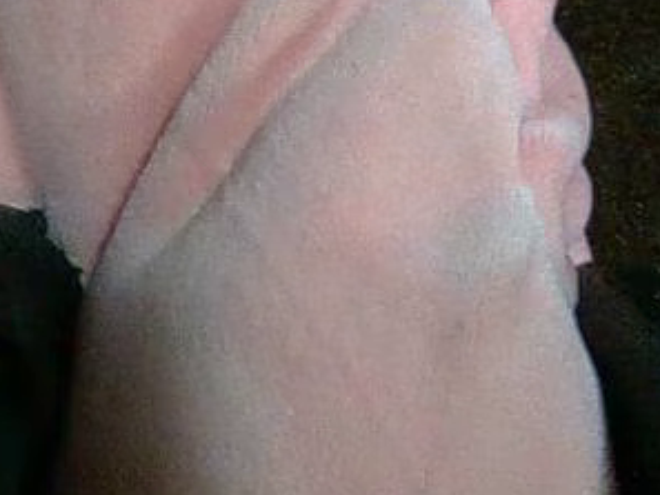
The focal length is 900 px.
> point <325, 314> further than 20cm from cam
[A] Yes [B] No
[B]
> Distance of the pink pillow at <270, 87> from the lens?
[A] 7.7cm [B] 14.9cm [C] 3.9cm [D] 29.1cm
[A]
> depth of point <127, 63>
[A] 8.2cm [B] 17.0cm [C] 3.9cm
[A]
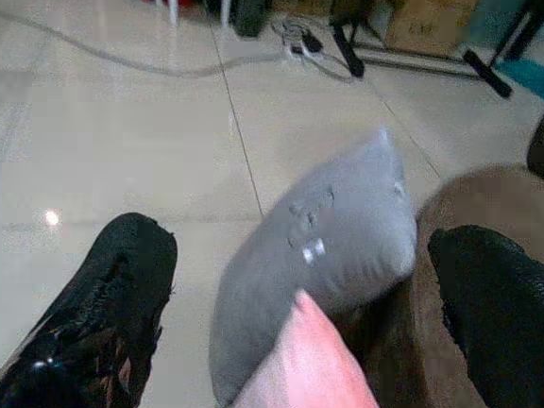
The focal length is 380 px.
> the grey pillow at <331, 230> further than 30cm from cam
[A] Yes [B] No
[A]
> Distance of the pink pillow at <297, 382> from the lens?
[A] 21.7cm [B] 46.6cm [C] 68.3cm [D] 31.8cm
[D]
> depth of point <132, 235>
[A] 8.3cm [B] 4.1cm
[A]
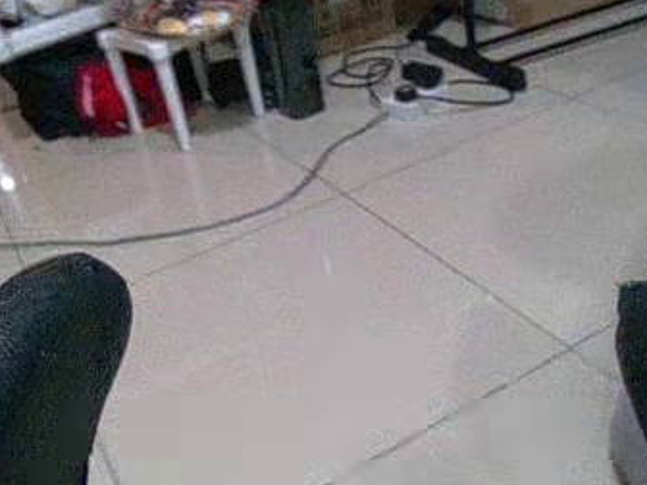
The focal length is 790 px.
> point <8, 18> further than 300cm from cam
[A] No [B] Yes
[A]
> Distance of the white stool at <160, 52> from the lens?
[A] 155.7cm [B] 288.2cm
[A]
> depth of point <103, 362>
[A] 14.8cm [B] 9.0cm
[B]
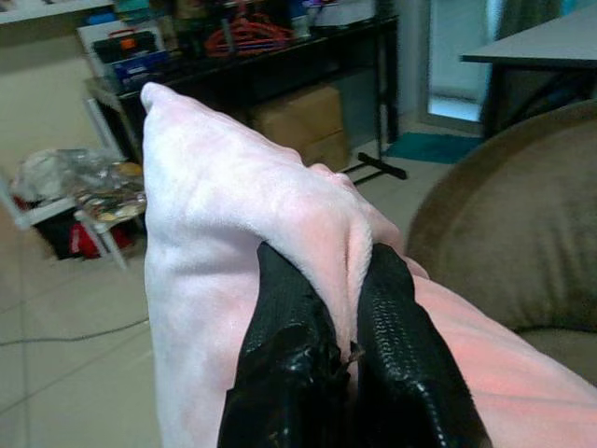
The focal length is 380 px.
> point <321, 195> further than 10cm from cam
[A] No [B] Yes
[A]
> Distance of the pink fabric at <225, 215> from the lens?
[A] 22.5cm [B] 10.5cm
[B]
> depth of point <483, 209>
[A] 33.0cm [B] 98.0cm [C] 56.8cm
[C]
